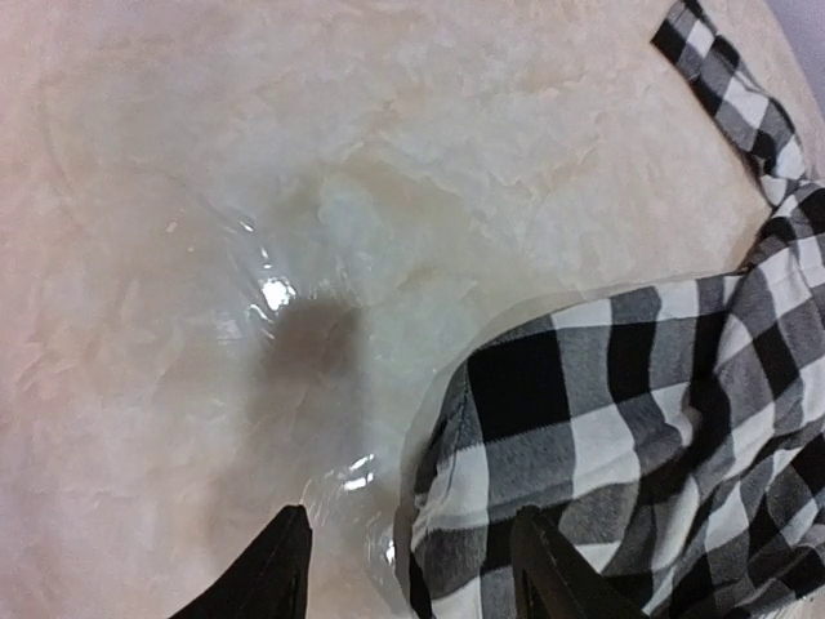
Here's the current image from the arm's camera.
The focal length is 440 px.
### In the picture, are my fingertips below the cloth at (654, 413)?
yes

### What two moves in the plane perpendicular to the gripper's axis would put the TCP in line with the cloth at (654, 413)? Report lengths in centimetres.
right by 13.0 / down by 5.3

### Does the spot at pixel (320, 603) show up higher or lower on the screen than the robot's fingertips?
lower

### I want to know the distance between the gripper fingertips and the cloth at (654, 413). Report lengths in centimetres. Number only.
17.2

